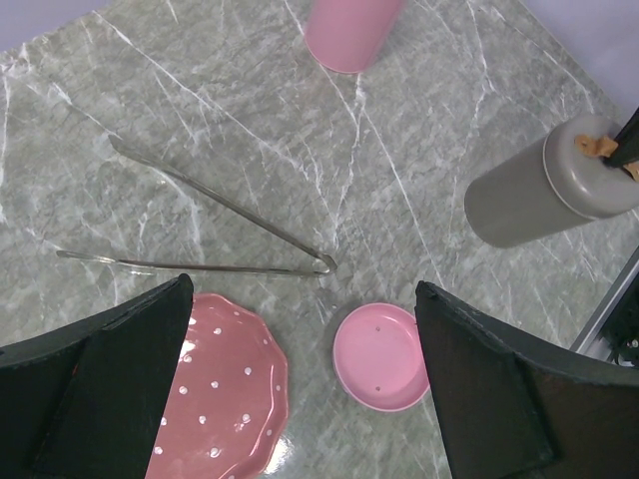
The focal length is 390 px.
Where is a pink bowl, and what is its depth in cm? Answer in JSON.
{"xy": [377, 359], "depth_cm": 42.7}
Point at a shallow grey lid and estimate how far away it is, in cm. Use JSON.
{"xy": [595, 190], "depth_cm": 36.1}
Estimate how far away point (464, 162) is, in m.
0.534
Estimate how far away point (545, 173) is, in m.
0.383
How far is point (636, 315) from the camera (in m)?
0.535
